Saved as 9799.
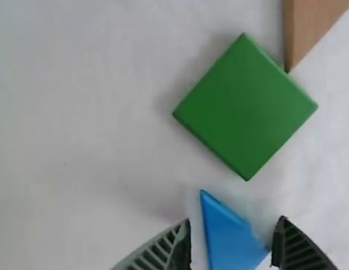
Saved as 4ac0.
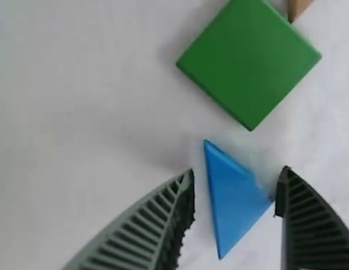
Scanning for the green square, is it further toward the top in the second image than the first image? yes
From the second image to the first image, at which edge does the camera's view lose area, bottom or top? bottom
